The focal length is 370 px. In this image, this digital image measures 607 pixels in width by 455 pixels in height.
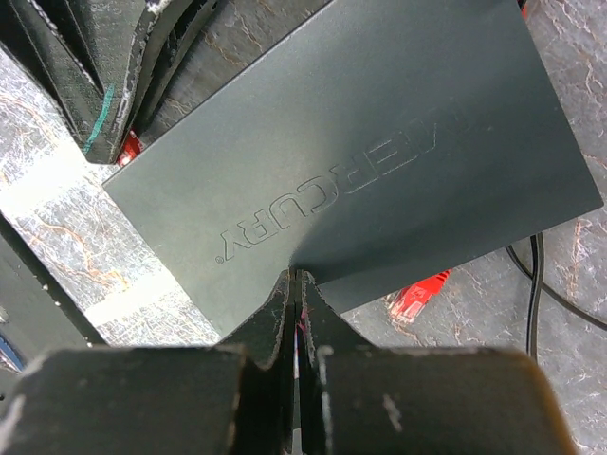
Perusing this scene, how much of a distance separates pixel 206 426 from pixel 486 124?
11.7 cm

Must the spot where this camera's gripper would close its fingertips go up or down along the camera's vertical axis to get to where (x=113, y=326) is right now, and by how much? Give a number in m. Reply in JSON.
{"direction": "down", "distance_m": 0.038}

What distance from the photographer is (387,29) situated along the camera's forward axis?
0.110 meters

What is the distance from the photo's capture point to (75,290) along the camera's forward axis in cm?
21.6

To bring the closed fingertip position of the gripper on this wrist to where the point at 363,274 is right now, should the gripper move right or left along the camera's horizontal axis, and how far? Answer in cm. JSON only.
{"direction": "right", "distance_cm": 2.6}

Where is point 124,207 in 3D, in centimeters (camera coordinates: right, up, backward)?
(-7.6, 0.9, -15.8)

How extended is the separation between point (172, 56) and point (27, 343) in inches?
8.38

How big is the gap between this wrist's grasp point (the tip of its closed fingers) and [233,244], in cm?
3.0

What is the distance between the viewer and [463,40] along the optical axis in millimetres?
106

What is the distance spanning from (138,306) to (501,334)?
19.3 cm

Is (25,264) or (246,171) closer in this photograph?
(246,171)

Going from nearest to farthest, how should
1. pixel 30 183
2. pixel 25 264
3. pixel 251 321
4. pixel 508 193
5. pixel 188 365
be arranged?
pixel 188 365 → pixel 251 321 → pixel 508 193 → pixel 30 183 → pixel 25 264

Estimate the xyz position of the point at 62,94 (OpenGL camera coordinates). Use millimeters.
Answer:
(-89, 50, -136)

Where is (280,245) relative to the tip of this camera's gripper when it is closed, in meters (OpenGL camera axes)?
(-0.007, 0.014, 0.001)

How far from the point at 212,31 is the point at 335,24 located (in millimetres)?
64

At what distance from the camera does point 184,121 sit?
5.36 inches

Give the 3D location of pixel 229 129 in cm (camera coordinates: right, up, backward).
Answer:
(-2.6, 3.6, -13.4)

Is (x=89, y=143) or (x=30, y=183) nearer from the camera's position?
(x=89, y=143)

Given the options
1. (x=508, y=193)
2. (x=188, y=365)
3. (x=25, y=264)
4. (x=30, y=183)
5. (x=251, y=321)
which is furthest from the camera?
(x=25, y=264)

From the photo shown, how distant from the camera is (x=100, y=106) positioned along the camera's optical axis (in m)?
0.136

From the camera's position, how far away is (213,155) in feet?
0.457

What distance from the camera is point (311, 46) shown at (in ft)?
0.382

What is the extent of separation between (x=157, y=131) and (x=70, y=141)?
4.9cm

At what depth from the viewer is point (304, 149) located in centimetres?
13.0

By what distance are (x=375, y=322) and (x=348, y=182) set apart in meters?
0.088

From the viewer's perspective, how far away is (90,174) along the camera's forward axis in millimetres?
186
